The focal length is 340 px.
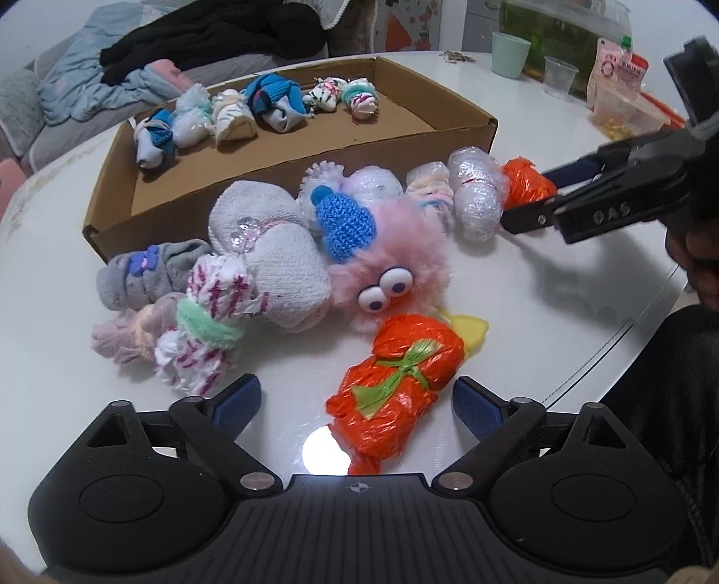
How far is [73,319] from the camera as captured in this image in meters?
0.18

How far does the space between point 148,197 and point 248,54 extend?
0.97 metres

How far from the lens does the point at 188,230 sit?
0.634 ft

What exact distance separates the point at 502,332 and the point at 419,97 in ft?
0.87

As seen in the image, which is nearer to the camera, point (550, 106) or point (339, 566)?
point (339, 566)

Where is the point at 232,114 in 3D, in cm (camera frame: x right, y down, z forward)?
(-11.7, -17.5, 25.9)

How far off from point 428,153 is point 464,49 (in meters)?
1.51

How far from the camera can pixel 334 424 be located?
12.4cm

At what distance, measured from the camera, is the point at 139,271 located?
0.15 metres

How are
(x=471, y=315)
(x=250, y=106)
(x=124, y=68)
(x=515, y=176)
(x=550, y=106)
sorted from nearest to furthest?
(x=471, y=315)
(x=515, y=176)
(x=250, y=106)
(x=550, y=106)
(x=124, y=68)

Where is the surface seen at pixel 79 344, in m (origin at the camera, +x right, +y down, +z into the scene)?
(-0.189, 0.027, 0.167)

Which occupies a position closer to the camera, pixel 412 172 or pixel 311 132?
pixel 412 172

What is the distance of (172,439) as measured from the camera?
8.3 cm

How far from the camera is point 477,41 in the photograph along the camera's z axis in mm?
1091

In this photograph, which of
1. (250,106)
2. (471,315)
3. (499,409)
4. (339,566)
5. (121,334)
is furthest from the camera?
(250,106)

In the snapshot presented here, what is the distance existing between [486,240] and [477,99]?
1.025 feet

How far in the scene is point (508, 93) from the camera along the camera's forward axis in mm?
410

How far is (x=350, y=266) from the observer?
0.15m

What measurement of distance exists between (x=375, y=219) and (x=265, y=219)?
54 millimetres

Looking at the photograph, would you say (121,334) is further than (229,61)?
No

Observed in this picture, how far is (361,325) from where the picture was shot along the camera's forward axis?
0.17 m

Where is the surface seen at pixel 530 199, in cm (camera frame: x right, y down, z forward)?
(11.9, -7.4, 20.5)

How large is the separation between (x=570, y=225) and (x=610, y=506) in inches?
5.42
